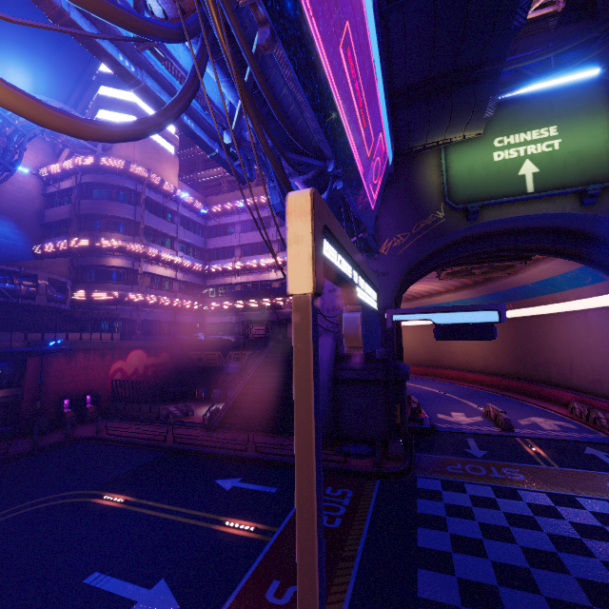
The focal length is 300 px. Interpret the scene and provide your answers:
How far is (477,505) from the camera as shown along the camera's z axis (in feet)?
35.6

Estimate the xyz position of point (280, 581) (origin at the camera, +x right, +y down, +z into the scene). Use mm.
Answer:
(-609, 6957, 7637)

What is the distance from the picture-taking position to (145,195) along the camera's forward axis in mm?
30062

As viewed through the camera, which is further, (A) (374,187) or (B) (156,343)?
(B) (156,343)

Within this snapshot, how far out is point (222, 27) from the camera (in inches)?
149

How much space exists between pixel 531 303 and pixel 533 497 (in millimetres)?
22595

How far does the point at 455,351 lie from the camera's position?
4088cm

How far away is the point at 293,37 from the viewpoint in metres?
5.27

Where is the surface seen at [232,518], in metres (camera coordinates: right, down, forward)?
(-2.46, 7.31, 10.41)

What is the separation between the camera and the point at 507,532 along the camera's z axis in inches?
368

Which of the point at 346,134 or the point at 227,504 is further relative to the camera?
the point at 227,504

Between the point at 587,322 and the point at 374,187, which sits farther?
the point at 587,322

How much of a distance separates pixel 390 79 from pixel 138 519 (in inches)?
715

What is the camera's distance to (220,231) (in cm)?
3919

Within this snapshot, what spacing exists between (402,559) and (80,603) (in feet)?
26.3

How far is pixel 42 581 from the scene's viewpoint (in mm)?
7805

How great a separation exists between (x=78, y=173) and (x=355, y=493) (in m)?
34.7

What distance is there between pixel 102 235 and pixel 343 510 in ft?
95.0

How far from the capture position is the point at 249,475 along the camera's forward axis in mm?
13672

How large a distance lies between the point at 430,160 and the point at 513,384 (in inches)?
1004

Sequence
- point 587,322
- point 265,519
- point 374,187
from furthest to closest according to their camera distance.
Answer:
point 587,322
point 374,187
point 265,519

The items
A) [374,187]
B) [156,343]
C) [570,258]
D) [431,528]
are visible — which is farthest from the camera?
[156,343]

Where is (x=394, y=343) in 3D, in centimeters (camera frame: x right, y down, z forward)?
(525, 230, 1777)
